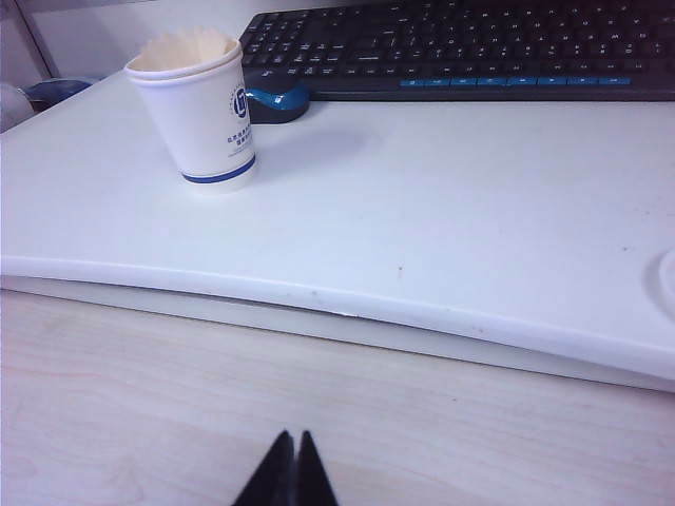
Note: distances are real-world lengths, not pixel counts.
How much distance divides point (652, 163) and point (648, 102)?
9.7cm

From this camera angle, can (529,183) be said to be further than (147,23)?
No

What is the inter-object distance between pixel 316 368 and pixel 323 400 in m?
0.024

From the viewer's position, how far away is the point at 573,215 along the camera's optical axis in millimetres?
279

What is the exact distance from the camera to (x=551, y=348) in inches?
8.72

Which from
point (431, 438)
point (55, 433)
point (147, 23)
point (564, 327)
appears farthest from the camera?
point (147, 23)

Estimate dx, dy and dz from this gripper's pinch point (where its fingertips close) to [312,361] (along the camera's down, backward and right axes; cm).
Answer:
(3.3, -21.0, -1.1)

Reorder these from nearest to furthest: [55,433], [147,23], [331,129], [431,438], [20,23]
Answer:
[431,438] → [55,433] → [331,129] → [147,23] → [20,23]

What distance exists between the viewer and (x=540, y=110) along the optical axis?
39.0 centimetres

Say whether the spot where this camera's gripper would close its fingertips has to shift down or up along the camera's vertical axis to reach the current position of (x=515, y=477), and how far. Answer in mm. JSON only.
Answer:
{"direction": "down", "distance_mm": 73}

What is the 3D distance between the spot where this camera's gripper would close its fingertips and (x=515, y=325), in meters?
0.161

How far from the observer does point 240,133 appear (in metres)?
0.330

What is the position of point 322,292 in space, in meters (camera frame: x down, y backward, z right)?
(0.022, -0.262, -0.012)

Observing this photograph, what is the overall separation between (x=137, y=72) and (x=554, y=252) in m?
0.263

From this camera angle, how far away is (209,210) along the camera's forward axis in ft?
1.119

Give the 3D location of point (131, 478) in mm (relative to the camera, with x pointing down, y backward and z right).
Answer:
(121, -257, -113)

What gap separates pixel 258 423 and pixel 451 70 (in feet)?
1.078

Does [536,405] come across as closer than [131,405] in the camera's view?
Yes

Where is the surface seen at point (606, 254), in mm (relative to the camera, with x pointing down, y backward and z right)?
(2, -253, 138)

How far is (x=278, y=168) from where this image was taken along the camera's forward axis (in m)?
0.373

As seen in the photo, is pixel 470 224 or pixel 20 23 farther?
pixel 20 23

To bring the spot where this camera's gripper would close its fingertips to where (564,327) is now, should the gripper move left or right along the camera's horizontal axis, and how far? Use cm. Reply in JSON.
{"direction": "right", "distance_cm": 11.2}

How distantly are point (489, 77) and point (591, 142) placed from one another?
0.108 meters

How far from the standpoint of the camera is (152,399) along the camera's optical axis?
0.295 m

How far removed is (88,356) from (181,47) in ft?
0.730

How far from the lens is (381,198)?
320 mm

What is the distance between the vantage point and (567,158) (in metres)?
0.326
